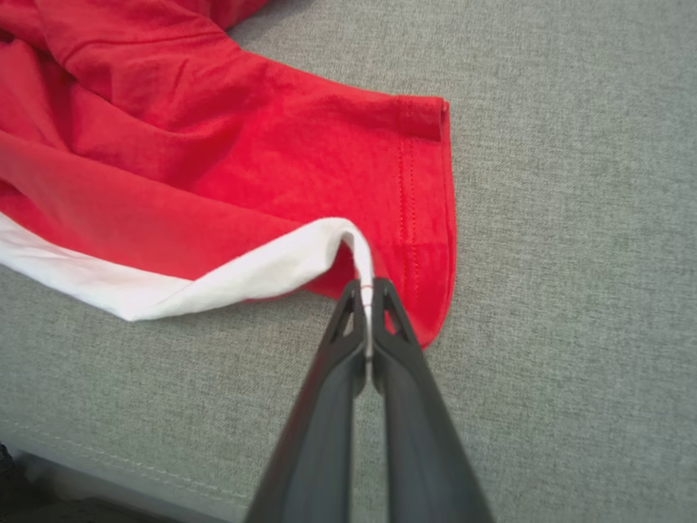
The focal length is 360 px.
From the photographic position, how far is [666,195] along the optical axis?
130 millimetres

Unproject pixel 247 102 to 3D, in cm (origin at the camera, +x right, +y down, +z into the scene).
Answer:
(-4.2, -6.6, 14.9)

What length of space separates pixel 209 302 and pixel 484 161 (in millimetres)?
117

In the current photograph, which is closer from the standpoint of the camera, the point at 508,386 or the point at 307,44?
the point at 508,386

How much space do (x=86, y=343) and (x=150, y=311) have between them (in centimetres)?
4.0

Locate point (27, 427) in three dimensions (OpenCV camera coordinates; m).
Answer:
(-0.133, 0.069, 0.145)

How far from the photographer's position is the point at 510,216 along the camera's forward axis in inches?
5.30

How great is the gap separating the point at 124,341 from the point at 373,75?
153mm

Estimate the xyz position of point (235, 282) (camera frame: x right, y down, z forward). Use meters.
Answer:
(-0.039, 0.008, 0.125)

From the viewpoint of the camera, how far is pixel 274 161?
14.5 cm

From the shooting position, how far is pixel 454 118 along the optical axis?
0.483ft

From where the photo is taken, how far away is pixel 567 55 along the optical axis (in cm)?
15.0

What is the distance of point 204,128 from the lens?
0.147 metres

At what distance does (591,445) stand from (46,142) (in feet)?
0.785

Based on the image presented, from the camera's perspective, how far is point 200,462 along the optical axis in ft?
0.428

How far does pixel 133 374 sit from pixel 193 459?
4.1 centimetres

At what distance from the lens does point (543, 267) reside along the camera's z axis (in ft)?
0.423

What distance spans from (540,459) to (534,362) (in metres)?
0.031

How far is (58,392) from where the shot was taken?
14.6 centimetres
